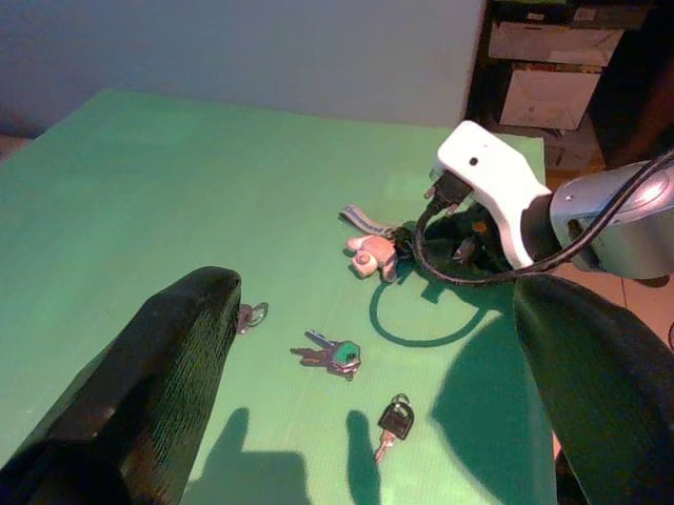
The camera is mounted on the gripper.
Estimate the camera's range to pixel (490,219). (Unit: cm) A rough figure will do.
29
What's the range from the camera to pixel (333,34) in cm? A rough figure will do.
46
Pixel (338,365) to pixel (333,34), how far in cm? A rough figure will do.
35
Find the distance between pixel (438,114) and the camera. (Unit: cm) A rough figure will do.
50
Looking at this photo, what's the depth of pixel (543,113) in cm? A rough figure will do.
95
